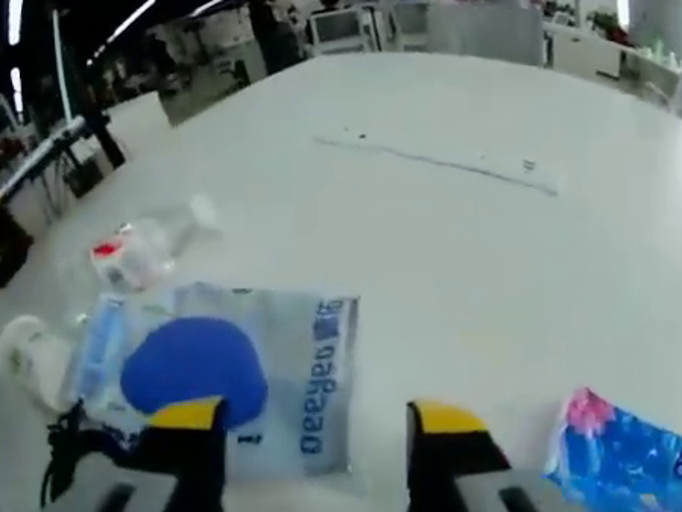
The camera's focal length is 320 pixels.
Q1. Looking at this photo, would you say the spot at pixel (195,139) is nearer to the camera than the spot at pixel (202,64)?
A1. yes

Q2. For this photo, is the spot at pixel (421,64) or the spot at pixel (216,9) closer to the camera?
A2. the spot at pixel (421,64)

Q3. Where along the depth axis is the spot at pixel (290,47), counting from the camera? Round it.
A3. around 290 cm

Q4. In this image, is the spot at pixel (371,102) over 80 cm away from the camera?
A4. no

